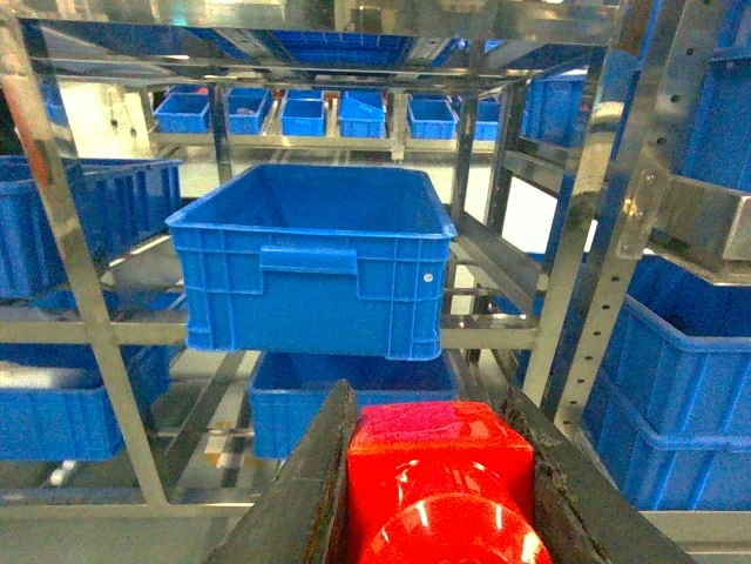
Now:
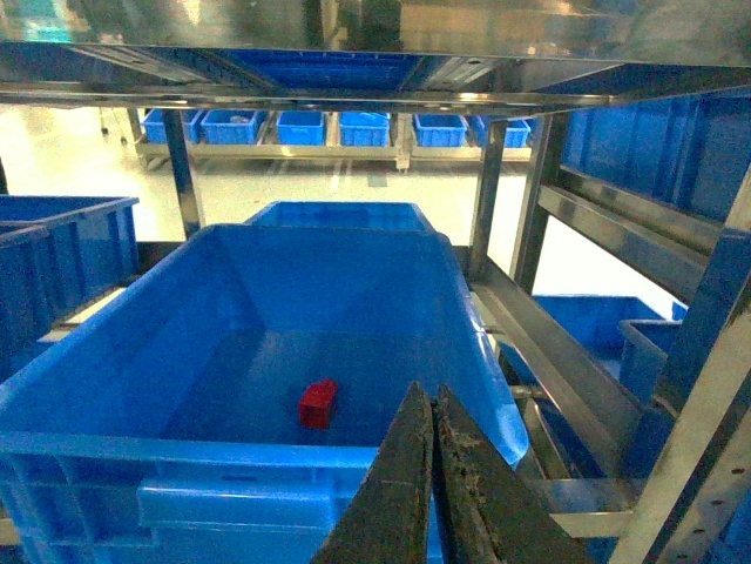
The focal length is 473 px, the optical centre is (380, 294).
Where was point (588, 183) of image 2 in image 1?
[542, 148]
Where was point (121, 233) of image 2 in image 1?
[170, 187]
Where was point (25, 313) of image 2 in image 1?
[115, 232]
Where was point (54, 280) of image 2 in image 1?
[130, 213]
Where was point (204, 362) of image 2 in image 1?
hidden
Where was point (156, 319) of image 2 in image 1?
[233, 211]
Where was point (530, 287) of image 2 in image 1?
[499, 236]
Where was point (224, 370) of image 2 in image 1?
hidden
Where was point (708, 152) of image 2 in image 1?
hidden
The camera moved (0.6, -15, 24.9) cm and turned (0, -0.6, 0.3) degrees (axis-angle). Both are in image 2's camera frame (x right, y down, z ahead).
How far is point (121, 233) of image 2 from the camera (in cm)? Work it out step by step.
Match in image 1: (170, 187)
Lens distortion: small
Without the rotation = (170, 187) rotated by (0, 0.6, -0.3) degrees = (175, 189)
Disparity in x = 175 - 121 = 54 px
Pixels from centre = 175 - 380 = -205 px
Depth = (focal length * move right - pixels from centre * move ahead) / disparity = (473 * 0.6 - (-205) * 24.9) / 54 = (283.8 - (-5104.5)) / 54 = 5388.3 / 54 = 99.8 cm
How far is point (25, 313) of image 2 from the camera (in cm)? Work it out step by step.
Match in image 1: (115, 232)
Lens distortion: small
Without the rotation = (115, 232) rotated by (0, 0.6, -0.3) degrees = (121, 234)
Disparity in x = 121 - 25 = 96 px
Pixels from centre = 121 - 380 = -259 px
Depth = (focal length * move right - pixels from centre * move ahead) / disparity = (473 * 0.6 - (-259) * 24.9) / 96 = (283.8 - (-6449.1)) / 96 = 6732.9 / 96 = 70.1 cm
